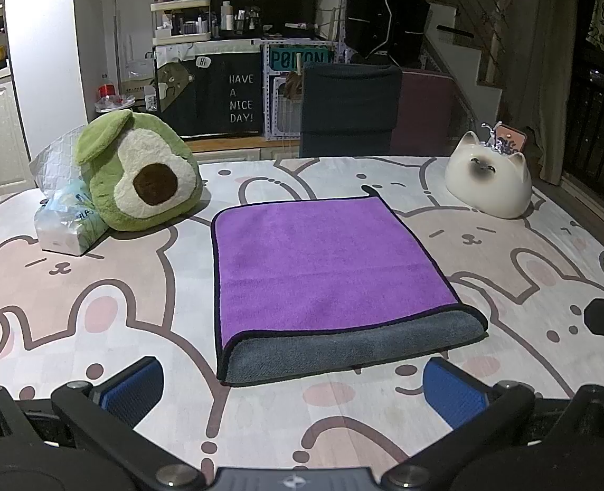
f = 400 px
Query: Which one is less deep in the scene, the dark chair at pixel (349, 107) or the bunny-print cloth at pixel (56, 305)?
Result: bunny-print cloth
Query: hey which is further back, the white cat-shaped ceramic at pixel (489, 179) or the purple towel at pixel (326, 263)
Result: white cat-shaped ceramic
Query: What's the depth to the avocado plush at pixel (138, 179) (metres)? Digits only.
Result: 0.522
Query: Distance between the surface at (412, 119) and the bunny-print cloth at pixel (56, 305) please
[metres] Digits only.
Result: 2.028
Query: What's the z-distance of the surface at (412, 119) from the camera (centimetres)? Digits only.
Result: 205.5
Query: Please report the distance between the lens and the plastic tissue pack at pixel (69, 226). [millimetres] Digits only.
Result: 479
